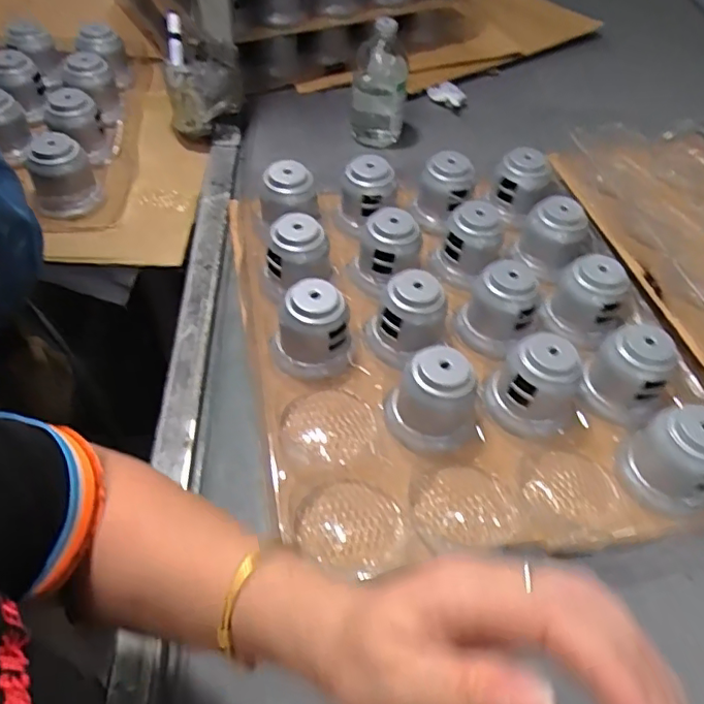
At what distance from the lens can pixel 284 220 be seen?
652mm

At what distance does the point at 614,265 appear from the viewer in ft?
2.117

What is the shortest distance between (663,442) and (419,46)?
925 mm

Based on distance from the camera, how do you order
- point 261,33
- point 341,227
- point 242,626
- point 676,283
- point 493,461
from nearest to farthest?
point 242,626, point 493,461, point 676,283, point 341,227, point 261,33

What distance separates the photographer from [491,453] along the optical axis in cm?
57.0

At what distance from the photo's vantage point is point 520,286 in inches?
24.48

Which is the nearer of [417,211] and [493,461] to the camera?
[493,461]

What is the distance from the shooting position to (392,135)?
91.4 cm

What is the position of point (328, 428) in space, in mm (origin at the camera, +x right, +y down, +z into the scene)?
(-23, 77, 583)

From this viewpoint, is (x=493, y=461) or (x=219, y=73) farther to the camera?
(x=219, y=73)

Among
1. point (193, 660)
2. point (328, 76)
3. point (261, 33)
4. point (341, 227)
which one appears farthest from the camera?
point (328, 76)

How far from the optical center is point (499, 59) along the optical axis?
3.598 ft

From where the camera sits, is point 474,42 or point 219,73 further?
point 474,42

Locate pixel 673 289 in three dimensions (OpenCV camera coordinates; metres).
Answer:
(0.363, -0.070, 0.653)

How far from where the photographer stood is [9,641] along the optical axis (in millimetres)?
204

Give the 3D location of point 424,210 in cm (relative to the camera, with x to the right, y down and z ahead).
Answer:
(9.8, -19.1, 78.1)

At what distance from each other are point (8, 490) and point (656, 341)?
1.835ft

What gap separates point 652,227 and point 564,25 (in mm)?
716

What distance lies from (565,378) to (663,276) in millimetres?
217

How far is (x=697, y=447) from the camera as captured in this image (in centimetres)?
51.7

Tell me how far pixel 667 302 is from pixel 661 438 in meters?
0.196

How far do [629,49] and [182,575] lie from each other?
1480 mm

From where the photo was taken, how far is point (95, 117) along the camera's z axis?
32.10 inches
